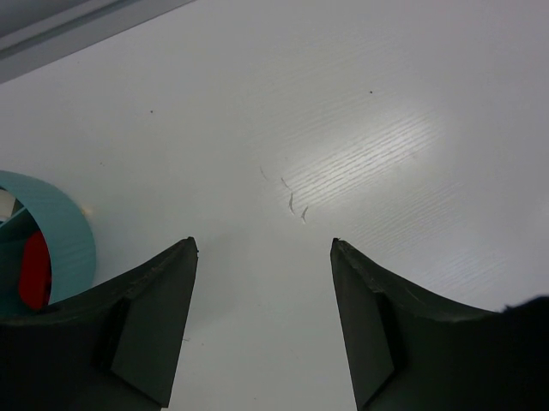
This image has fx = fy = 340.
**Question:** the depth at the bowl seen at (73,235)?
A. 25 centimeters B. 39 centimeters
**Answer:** A

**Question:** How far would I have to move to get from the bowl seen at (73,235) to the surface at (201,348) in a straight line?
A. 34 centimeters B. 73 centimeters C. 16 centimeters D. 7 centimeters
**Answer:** C

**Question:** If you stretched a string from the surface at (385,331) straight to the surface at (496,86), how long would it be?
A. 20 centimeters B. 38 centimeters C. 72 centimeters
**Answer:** B

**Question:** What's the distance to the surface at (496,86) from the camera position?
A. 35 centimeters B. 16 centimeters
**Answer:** A

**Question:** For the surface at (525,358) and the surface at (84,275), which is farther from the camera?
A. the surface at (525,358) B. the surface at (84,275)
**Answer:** B

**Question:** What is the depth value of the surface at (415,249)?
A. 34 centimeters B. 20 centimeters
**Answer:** A

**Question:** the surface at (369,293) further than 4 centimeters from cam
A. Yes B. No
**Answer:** A

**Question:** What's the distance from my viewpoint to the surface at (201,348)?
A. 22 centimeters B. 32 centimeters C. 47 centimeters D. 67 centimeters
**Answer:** B

